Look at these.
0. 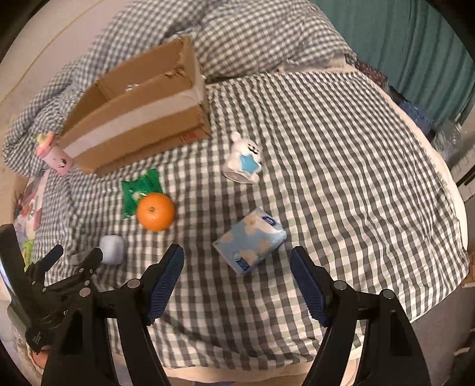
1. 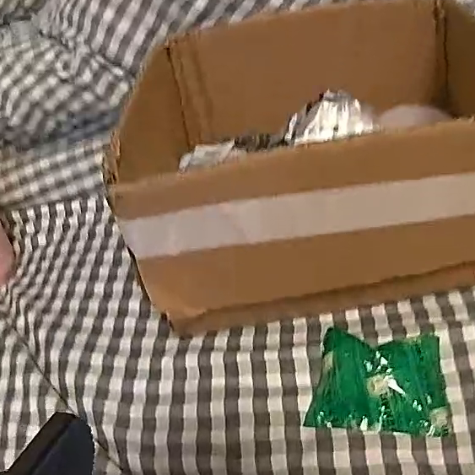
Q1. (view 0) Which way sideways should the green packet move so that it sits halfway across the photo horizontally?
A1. Right

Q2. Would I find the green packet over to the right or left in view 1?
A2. Right

